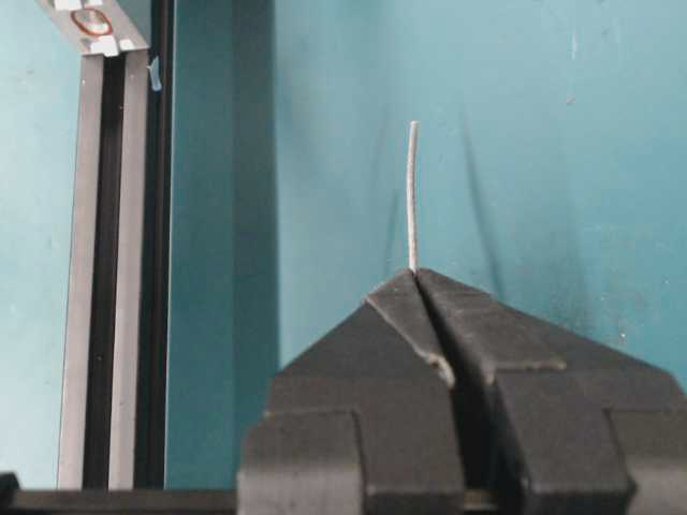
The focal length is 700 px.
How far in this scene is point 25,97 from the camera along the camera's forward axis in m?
0.235

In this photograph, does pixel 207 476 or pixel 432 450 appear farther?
pixel 207 476

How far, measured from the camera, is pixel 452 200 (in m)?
0.209

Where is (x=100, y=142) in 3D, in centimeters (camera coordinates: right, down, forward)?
(-6.4, -3.4, 18.6)

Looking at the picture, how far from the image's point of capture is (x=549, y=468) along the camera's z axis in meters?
0.072

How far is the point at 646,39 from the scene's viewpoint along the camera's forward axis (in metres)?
0.214

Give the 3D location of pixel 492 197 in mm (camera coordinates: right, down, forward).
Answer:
(46, -21, 208)

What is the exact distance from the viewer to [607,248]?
0.656ft

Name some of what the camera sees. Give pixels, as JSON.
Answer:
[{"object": "wire", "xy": [411, 193]}]

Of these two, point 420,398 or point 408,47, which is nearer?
point 420,398

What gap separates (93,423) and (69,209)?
0.083m

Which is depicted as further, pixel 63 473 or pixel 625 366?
pixel 63 473

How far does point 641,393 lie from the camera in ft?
0.268

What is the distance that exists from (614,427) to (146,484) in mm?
125

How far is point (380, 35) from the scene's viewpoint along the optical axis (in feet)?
0.740

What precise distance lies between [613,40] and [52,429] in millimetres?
207

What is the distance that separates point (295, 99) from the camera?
0.224 metres

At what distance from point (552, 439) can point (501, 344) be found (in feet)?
0.069
